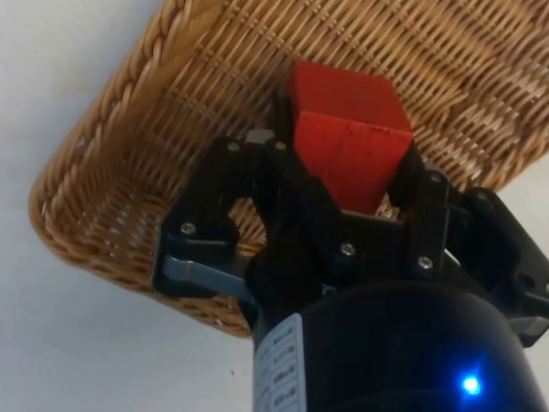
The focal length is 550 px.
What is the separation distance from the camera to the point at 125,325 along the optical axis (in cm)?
39.8

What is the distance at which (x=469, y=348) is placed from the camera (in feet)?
0.361

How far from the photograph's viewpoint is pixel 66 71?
0.965 ft

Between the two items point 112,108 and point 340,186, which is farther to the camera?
point 112,108

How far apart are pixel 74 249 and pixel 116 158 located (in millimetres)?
58

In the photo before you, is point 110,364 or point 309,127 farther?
point 110,364

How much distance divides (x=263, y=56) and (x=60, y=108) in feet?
0.378

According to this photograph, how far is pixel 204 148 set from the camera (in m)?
0.310

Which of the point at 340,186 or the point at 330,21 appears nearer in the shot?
the point at 340,186

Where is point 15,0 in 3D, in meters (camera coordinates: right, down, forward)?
(-0.126, -0.100, 0.273)

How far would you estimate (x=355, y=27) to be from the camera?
286 mm

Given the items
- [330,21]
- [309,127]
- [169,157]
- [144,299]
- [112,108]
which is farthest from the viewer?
[144,299]

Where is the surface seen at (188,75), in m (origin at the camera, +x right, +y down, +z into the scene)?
(-0.045, -0.068, 0.289)

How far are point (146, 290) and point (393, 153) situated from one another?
0.153 meters

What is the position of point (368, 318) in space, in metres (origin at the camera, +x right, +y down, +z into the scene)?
(0.019, 0.023, 0.114)

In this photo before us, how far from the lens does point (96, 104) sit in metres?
0.240

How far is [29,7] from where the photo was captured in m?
0.275

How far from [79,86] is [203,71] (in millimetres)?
69

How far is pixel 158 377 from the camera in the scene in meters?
0.432

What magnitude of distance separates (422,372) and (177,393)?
1.234ft

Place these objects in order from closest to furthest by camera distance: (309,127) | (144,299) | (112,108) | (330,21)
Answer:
(309,127)
(112,108)
(330,21)
(144,299)

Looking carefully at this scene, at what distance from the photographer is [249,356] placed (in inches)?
16.90

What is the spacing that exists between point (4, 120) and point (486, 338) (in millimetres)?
281
